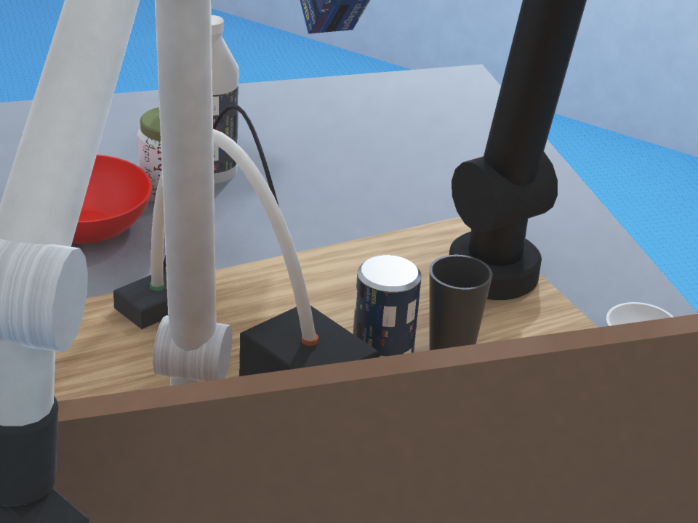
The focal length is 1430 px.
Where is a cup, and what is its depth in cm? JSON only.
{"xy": [456, 300], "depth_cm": 147.5}
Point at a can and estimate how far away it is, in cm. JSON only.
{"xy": [387, 304], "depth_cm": 145.2}
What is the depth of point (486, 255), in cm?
164.7
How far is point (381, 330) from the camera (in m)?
1.470
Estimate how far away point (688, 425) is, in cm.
105.0
